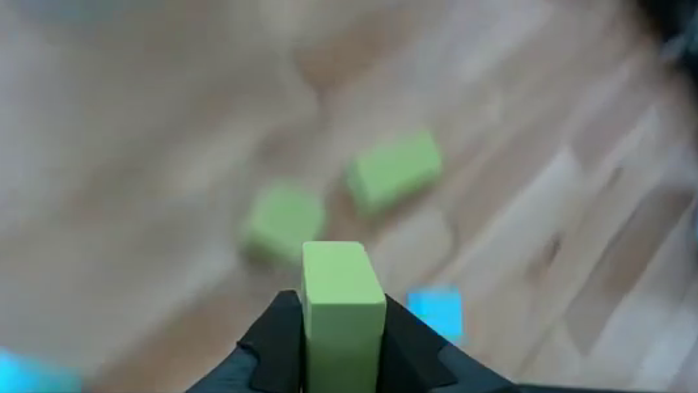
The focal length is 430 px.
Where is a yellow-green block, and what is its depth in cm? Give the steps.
Pixel: (397, 168)
Edges: (380, 144), (406, 196)
Apparent size = sqrt((406 - 380)**2 + (196 - 144)**2) = 58 px
Actual size ~ 3.4 cm
Distance from the camera = focal length * actual size / apparent size = 430 * 3.4 / 58 = 25.2 cm
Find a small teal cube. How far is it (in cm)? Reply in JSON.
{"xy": [435, 305], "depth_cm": 25.5}
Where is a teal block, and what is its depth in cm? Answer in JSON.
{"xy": [18, 375], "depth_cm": 17.7}
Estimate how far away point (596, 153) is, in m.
0.353
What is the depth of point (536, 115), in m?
0.328
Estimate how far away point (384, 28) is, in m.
0.280
